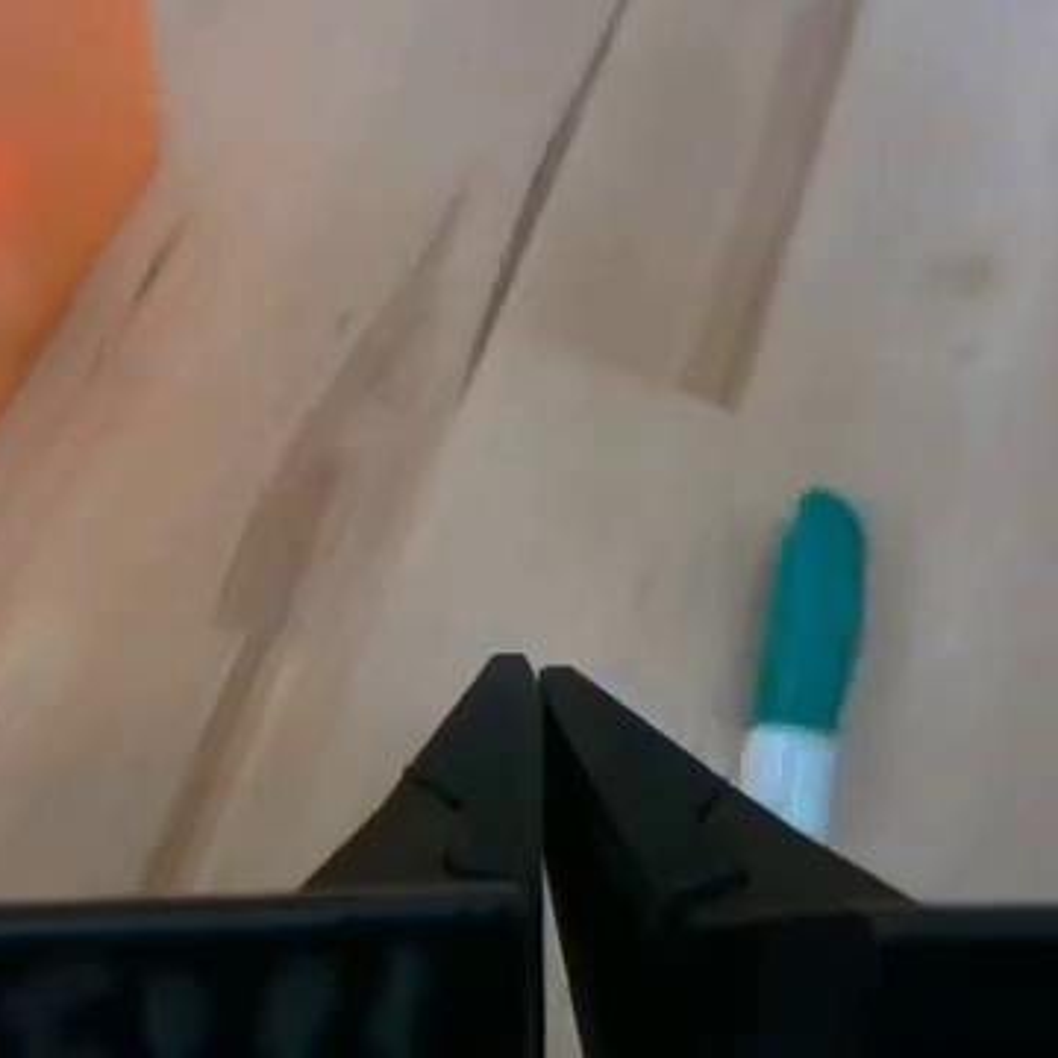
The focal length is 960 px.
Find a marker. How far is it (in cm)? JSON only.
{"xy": [815, 612], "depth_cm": 14.1}
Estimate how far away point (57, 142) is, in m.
0.133
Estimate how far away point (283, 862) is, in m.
0.132
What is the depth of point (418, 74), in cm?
17.5
